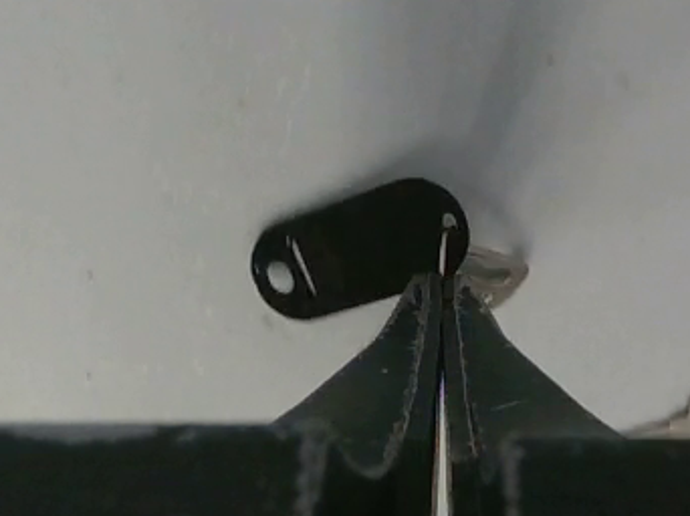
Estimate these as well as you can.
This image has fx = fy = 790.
(1) How far is pixel <31, 394> from pixel <71, 9>? Measure in metres. Leave out the unit.
Solution: 0.107
(2) depth check: pixel <31, 394> vs pixel <450, 27>, which is farther
Solution: pixel <31, 394>
(3) which one is more distant pixel <434, 87> or pixel <555, 379>
Solution: pixel <555, 379>
(4) camera to pixel <57, 514> distance pls
Measure in metres. Leave out the unit.
Solution: 0.035
(5) Does pixel <71, 9> fall at a range of less than 0.2 m from the camera? Return a boolean.
Solution: true
